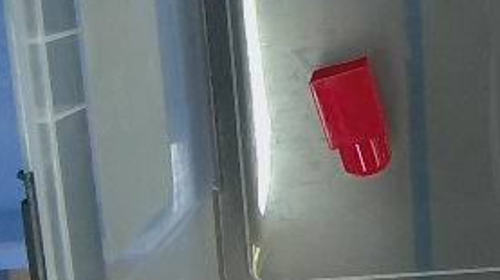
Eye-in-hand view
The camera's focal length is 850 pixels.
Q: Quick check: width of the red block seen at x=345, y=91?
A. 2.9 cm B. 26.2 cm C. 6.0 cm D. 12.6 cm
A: A.
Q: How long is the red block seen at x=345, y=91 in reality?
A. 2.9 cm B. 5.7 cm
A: B.
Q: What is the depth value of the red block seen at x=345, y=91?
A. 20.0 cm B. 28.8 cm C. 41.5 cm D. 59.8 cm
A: C.
